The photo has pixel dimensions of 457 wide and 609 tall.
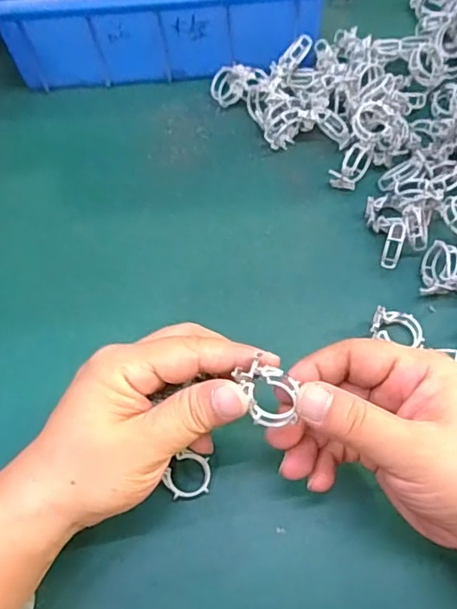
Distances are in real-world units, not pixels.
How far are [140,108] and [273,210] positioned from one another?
0.135 meters

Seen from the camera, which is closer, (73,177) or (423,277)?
(423,277)

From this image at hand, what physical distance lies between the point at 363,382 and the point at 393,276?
121 mm

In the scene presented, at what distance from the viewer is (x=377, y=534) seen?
278mm

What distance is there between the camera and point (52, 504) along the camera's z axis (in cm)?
22.2

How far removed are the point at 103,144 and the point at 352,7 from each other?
24.2cm

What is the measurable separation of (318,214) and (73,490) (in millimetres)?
241

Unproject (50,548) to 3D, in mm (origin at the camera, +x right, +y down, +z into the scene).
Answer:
(-78, 108, 231)

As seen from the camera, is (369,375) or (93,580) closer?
(369,375)

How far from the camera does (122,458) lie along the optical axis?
0.723 ft

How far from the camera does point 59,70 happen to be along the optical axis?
1.387ft

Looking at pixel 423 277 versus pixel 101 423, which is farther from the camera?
pixel 423 277

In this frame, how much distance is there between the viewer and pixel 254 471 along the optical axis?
0.981ft

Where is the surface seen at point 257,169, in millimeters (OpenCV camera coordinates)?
(21, -93, 394)

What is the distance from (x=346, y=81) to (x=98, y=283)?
217 mm

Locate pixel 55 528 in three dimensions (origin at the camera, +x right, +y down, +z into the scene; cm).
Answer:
(-7.4, 9.7, 22.6)

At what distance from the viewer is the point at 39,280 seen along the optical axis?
1.204 feet

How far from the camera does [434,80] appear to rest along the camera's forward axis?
40.3cm

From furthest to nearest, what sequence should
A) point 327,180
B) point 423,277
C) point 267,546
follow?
point 327,180, point 423,277, point 267,546

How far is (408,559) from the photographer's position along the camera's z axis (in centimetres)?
27.0

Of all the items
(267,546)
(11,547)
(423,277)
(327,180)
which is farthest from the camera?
(327,180)

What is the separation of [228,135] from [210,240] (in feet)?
0.294

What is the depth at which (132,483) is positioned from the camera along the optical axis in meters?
0.226
